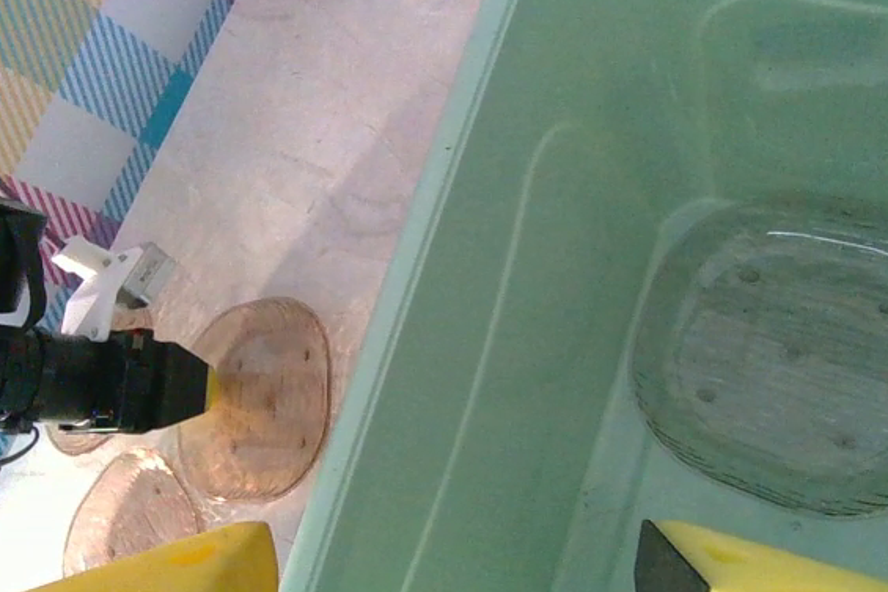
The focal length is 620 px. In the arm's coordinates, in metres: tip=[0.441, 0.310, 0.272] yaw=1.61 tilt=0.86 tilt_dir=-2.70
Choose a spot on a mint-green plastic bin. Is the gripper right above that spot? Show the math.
Mint-green plastic bin: pixel (648, 84)
Going straight down, the gripper lands at: (665, 529)
Gap right in the picture: about 0.027 m (measured parallel to the ground, though from here the point appears left of the landing spot)
Gap up in the picture: about 0.176 m
Picture right, in the arm's axes = (cos(yaw), sin(yaw)) = (cos(1.61), sin(1.61)) = (-0.039, 0.999)
Picture up, in the arm's axes = (-sin(yaw), cos(yaw)) = (-0.999, -0.039)
Move = gap right * picture right + gap up * picture up = 0.027 * (-0.039, 0.999) + 0.176 * (-0.999, -0.039) = (-0.177, 0.020) m
Goal = tip + move = (0.441, 0.310) + (-0.177, 0.020) = (0.264, 0.330) m
Length of the move = sqrt((-0.177)^2 + 0.020^2) = 0.178 m
Lined up (within 0.02 m)? 0.178 >= 0.02, so no
